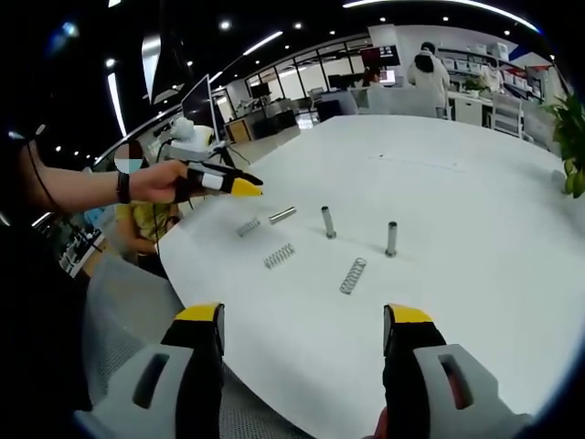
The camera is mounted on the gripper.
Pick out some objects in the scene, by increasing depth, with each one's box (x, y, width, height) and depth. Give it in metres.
1. silver metal pin: [385, 221, 13, 37], 0.253 m
2. metal spring: [340, 258, 27, 36], 0.260 m
3. silver metal pin: [322, 207, 14, 32], 0.314 m
4. metal spring: [264, 243, 30, 26], 0.322 m
5. silver metal pin: [269, 207, 27, 18], 0.398 m
6. metal spring: [237, 219, 24, 18], 0.414 m
7. black computer monitor: [181, 75, 39, 63], 0.518 m
8. black computer monitor: [250, 83, 21, 16], 4.068 m
9. white chair: [308, 88, 16, 24], 4.531 m

